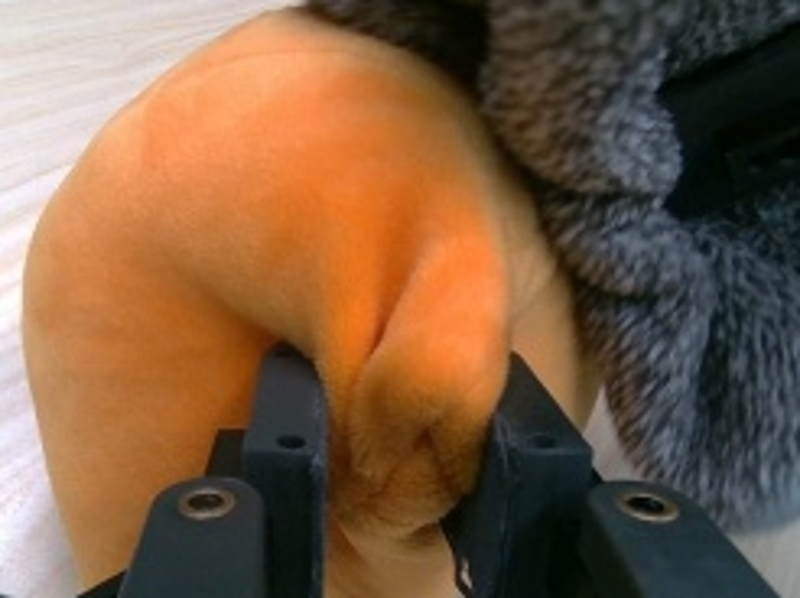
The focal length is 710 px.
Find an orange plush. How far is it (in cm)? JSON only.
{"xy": [287, 206], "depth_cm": 8.4}
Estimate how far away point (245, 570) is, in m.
0.062
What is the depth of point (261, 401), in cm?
8.4
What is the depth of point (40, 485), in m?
0.166
